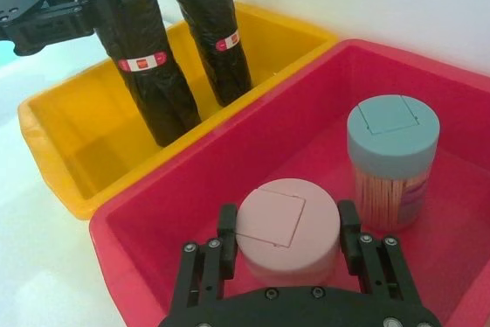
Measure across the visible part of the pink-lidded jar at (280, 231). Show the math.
Real span ≈ 4.8 cm
Edge pixels: (236, 231), (340, 231)
Span in pixels = 340 - 236 = 104 px
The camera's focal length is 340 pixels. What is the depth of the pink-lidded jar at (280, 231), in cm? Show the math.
Depth = focal length · real span / span in pixels = 340 · 4.8 / 104 = 15.7 cm
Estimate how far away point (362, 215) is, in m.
0.221
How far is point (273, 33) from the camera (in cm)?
33.3
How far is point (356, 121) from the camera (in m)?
0.192
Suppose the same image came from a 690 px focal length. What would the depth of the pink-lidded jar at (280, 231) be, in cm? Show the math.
Depth = focal length · real span / span in pixels = 690 · 4.8 / 104 = 31.8 cm
